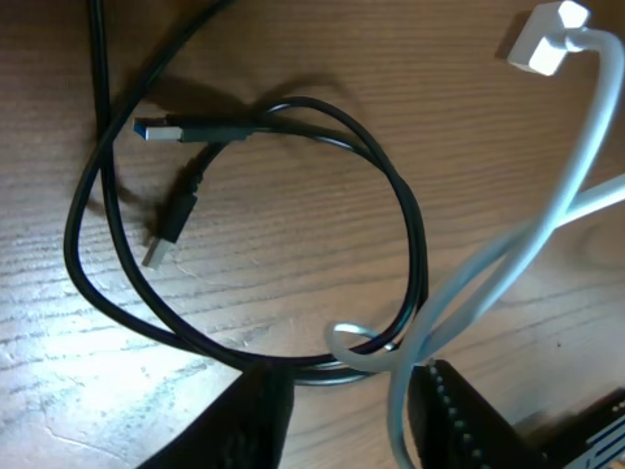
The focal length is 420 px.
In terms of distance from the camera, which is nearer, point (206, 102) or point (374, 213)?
point (206, 102)

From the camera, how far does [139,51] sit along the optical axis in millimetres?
164

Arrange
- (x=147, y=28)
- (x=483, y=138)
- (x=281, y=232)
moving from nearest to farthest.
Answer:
1. (x=147, y=28)
2. (x=281, y=232)
3. (x=483, y=138)

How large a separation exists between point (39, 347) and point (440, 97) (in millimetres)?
219

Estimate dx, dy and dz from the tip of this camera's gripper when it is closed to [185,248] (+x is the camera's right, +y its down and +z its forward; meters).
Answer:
(-0.063, -0.028, 0.095)

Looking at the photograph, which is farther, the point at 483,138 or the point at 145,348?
the point at 483,138

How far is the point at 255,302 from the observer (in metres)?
0.211

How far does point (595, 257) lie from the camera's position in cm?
33.0

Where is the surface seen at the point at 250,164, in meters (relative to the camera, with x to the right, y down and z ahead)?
(-0.027, -0.031, 0.192)

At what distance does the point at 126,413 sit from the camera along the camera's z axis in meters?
0.199

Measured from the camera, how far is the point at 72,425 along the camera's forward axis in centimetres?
19.0

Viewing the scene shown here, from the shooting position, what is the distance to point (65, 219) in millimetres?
169

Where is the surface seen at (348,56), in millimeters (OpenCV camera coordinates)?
(17, -83, 197)

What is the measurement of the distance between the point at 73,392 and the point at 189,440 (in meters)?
0.154

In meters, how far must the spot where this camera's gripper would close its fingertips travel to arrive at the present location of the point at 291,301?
0.126

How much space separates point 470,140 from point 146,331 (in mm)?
198

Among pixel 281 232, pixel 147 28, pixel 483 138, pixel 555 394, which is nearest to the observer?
pixel 147 28

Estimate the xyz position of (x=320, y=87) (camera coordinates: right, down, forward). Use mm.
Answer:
(4, -68, 196)

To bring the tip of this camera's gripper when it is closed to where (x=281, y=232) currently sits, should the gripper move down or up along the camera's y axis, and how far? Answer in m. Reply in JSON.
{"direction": "up", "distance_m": 0.035}

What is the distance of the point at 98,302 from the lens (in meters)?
0.177

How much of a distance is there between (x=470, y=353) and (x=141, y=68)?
0.263m

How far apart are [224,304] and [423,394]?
5.40 inches

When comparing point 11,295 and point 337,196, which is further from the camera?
point 337,196

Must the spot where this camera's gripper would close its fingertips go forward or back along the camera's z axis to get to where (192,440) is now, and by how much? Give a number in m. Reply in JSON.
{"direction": "back", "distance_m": 0.032}

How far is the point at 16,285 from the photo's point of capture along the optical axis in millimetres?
168

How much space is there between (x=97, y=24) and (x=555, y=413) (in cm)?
43.7

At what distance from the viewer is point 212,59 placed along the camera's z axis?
17.4 centimetres
